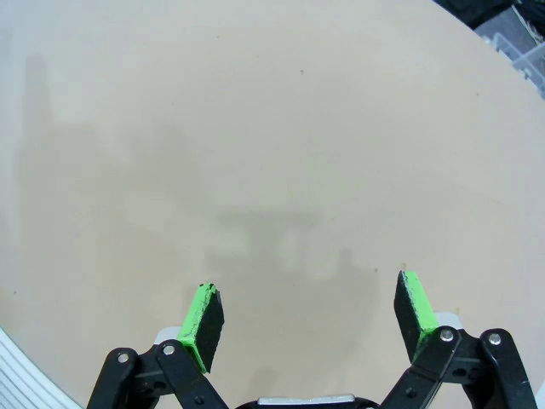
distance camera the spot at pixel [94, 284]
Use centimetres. I'd estimate 25 centimetres.
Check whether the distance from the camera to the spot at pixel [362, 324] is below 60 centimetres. yes
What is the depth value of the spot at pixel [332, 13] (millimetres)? It's roughly 298 millimetres from the lens.
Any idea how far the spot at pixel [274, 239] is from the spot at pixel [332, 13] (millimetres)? Around 262 millimetres, point to point.
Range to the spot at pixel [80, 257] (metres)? The camera is 0.26 metres from the spot at pixel [80, 257].
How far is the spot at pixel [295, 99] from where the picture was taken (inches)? The spot at pixel [295, 99] sits about 11 inches away.
